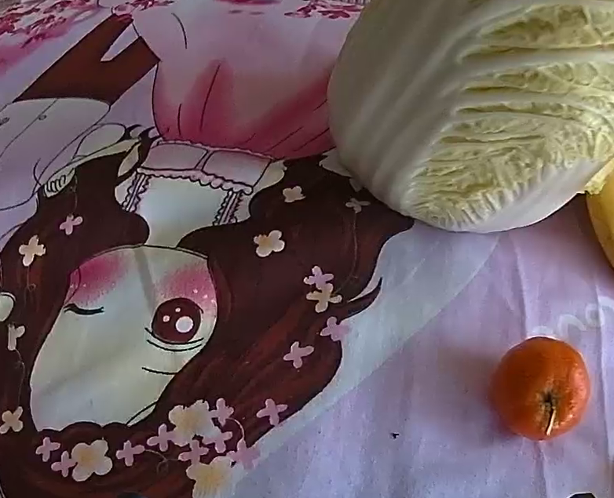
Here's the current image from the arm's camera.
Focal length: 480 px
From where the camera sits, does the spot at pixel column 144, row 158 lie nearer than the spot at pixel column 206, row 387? No
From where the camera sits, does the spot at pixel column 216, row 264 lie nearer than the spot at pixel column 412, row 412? No
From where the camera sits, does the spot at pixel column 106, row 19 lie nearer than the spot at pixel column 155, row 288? No
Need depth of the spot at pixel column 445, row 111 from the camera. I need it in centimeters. About 14.3 cm from the camera.
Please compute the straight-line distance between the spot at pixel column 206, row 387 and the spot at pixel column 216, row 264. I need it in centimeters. The distance is about 5.2 cm.
